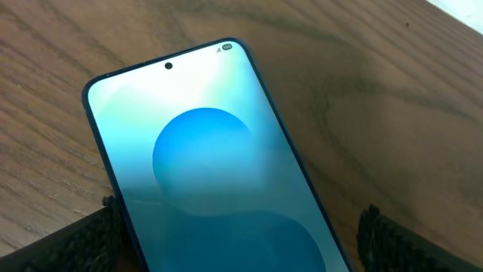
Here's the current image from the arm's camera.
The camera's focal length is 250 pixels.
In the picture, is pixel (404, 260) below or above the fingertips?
below

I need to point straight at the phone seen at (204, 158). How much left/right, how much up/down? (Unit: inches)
0.6 inches to the left, then 0.8 inches up

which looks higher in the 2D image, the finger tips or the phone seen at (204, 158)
the phone seen at (204, 158)

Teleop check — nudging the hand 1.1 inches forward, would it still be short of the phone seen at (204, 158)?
no

